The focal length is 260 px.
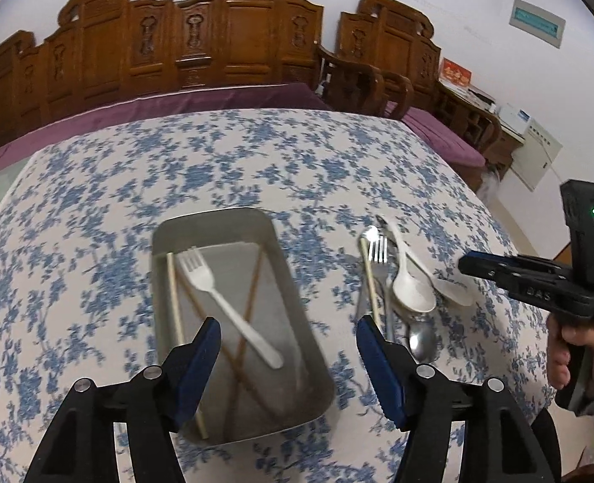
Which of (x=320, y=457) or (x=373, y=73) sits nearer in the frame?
(x=320, y=457)

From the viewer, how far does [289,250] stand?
304 mm

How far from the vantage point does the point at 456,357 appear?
24.3cm

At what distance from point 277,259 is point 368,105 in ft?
2.312

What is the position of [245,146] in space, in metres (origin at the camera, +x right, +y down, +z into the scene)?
(-0.093, -0.173, 0.442)

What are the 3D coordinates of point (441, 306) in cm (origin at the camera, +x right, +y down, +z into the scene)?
(18.6, 8.0, 28.8)

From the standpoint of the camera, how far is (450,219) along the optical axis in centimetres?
41.5

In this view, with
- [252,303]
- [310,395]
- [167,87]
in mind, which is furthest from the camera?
[167,87]

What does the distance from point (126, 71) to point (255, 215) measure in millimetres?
1161

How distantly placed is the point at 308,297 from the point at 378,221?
0.171 meters

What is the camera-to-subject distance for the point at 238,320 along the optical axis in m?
0.234

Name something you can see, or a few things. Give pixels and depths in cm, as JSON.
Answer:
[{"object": "white plastic fork", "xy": [223, 302], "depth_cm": 24.4}, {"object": "grey metal tray", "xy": [277, 284], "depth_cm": 26.9}, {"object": "blue floral cloth", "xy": [290, 167], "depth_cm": 41.8}]

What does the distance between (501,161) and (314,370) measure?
183.0cm

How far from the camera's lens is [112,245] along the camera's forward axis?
26.4cm

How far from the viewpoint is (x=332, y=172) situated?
0.428 m

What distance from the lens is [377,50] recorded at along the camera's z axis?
3.511ft

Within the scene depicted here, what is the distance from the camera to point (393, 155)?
0.528 metres

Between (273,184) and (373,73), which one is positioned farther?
(373,73)
